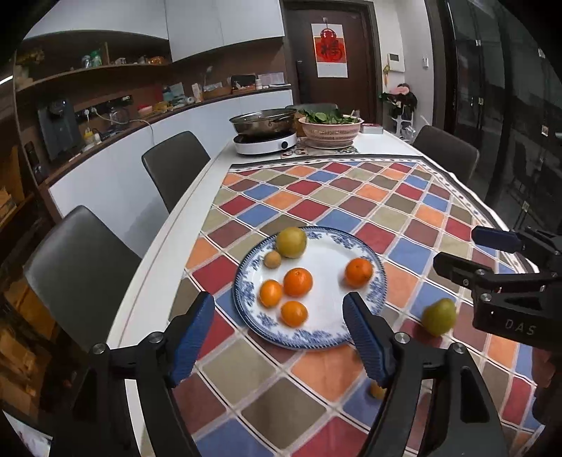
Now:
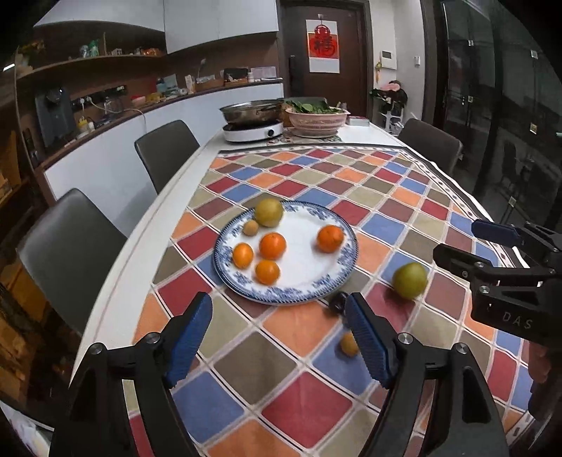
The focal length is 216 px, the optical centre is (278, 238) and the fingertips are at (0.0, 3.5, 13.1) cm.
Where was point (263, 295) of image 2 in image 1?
[290, 339]
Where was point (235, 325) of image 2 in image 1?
[261, 370]
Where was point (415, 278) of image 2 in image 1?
[445, 314]
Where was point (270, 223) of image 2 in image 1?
[293, 255]
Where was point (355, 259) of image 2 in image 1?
[384, 294]
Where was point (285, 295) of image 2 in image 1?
[313, 339]
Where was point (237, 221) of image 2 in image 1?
[257, 251]
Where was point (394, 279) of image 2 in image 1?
[425, 315]
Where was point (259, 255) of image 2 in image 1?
[284, 293]
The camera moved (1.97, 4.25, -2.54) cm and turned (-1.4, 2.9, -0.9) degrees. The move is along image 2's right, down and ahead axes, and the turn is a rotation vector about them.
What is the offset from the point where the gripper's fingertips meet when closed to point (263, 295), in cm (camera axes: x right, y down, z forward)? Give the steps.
In image 1: (290, 339)
Lens distortion: too large to triangulate
Depth ~ 26.2 cm
Right of the camera = (x - centre x) * depth / focal length = (263 - 278) * 26.2 / 216 = -1.8 cm
Down from the camera = (y - centre y) * depth / focal length = (295 - 238) * 26.2 / 216 = 6.9 cm
Offset = (right, down, depth) - fingertips = (-1.8, 6.9, 26.2) - (0.0, 3.5, 13.1) = (-1.8, 3.4, 13.1) cm
Between the fingers? no
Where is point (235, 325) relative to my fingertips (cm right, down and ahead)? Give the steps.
In image 1: (261, 370)
Lens distortion: too large to triangulate
Depth ~ 24.6 cm
Right of the camera ~ -5.3 cm
Down from the camera ~ 10.6 cm
Offset = (right, down, depth) - fingertips = (-5.3, 10.6, 24.6) - (0.0, 3.5, 13.1) = (-5.3, 7.1, 11.5) cm
Between the fingers? no
